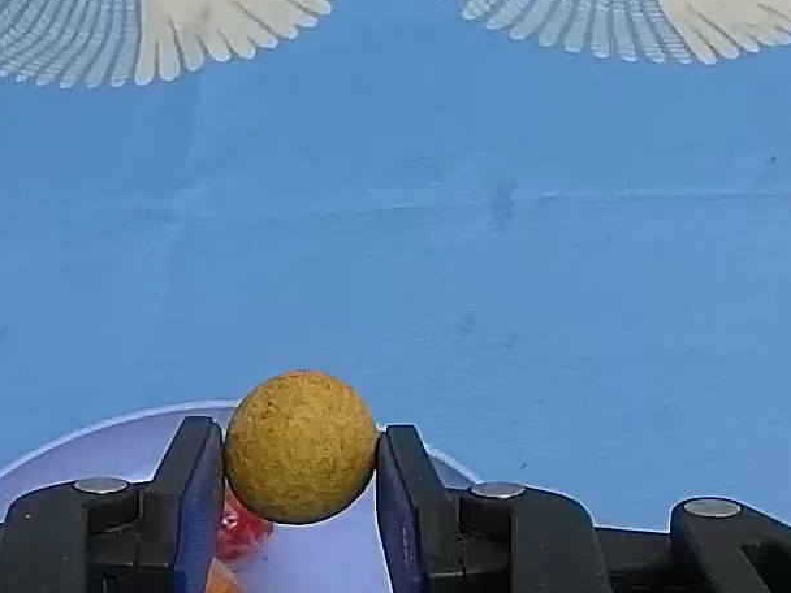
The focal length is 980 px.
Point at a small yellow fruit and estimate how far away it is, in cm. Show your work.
Position in the image: (298, 446)
Edge pixels: (300, 372), (300, 523)
Size in the image = 523 - 372 = 151 px
Physical size ~ 2.3 cm
Depth = focal length * physical size / size in the image = 980 * 2.3 / 151 = 14.9 cm
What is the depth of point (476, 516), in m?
0.11
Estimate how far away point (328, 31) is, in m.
0.53
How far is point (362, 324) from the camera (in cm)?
36.6
